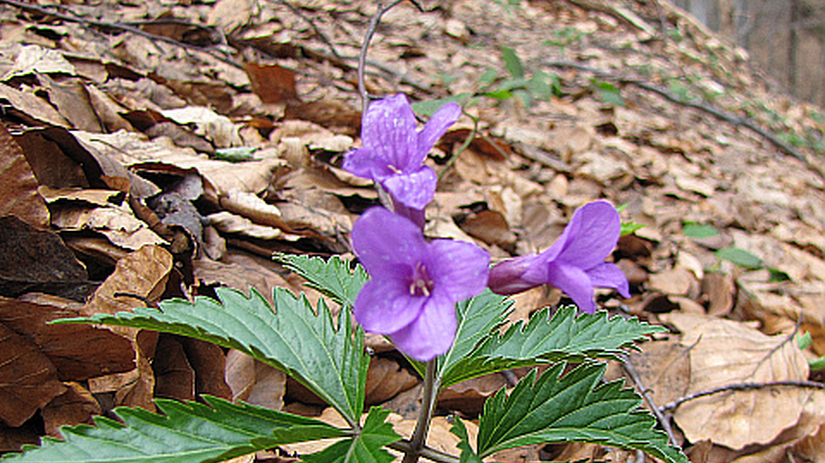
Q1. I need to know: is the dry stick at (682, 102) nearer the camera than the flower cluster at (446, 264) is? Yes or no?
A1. no

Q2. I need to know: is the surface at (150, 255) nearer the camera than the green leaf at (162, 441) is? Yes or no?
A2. no

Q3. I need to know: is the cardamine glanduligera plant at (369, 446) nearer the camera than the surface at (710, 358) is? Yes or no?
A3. yes

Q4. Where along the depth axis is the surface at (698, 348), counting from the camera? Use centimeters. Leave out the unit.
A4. 30.4

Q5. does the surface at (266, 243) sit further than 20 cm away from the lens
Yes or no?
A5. yes

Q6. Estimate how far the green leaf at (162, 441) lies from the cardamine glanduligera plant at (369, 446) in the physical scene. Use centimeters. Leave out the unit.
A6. 3.7

